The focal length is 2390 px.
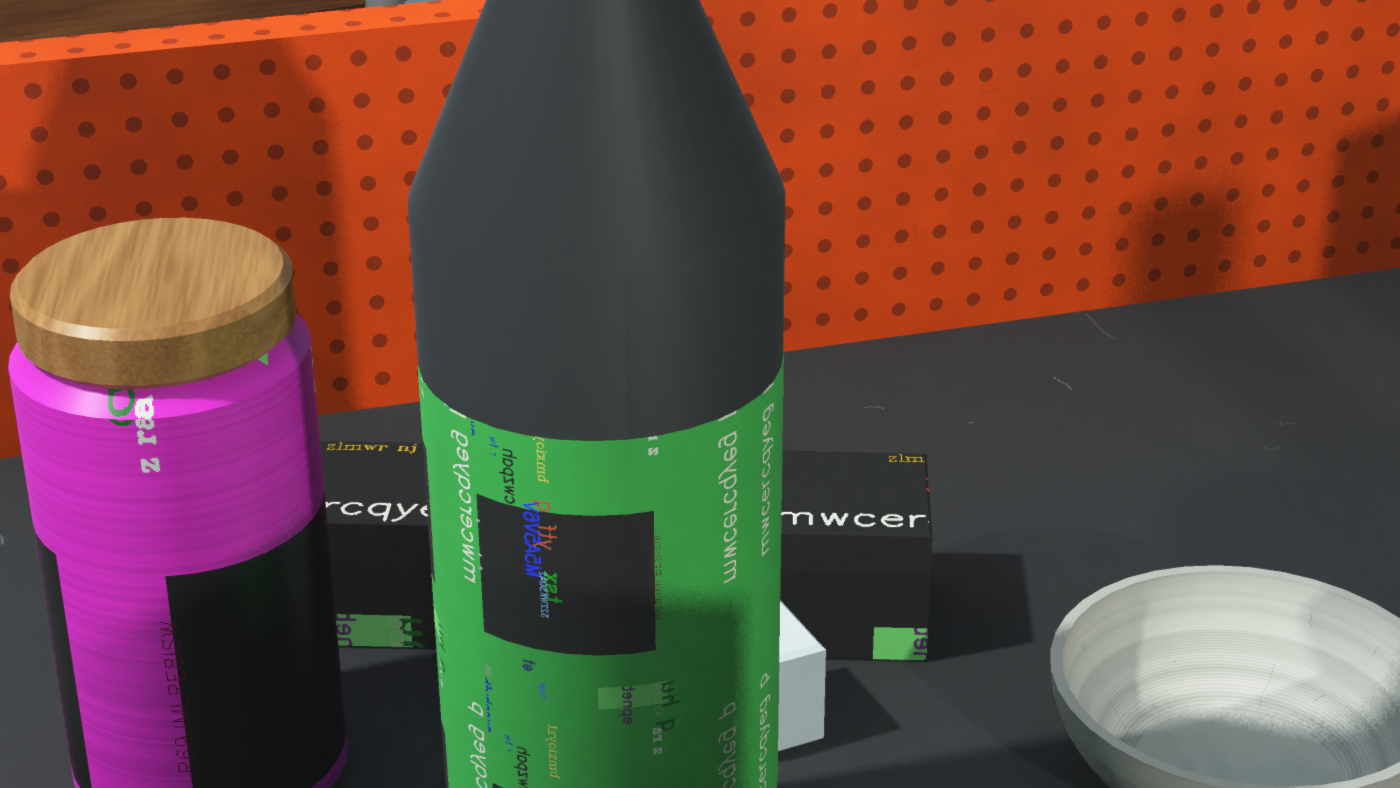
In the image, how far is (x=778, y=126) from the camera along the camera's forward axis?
78.7cm

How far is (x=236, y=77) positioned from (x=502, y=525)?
294 mm

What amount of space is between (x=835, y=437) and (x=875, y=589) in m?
0.13

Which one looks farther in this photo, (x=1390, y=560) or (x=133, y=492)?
(x=1390, y=560)

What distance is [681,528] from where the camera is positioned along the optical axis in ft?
1.57

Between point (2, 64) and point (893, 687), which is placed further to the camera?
point (2, 64)

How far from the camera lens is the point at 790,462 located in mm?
676

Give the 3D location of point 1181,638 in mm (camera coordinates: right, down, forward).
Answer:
(129, 65, 640)

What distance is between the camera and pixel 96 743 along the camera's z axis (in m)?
0.58

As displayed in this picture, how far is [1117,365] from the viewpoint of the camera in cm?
81.7

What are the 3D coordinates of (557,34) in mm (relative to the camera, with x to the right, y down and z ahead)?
(-27, -67, 445)

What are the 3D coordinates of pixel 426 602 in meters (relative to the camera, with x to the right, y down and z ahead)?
(-0.075, 0.057, 0.660)

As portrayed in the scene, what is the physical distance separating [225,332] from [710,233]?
13.1 centimetres

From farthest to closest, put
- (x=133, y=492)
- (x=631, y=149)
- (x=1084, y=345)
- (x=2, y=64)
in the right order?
(x=1084, y=345)
(x=2, y=64)
(x=133, y=492)
(x=631, y=149)

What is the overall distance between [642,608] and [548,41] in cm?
11.7

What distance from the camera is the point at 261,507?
0.55 metres

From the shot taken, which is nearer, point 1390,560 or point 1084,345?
point 1390,560

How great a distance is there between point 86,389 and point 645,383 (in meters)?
0.14

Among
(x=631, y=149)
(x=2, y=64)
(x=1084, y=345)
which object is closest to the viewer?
(x=631, y=149)

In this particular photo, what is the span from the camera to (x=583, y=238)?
0.45 meters

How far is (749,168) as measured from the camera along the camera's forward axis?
0.47 metres

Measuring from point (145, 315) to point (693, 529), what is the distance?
137 mm

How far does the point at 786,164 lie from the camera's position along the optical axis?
31.26 inches
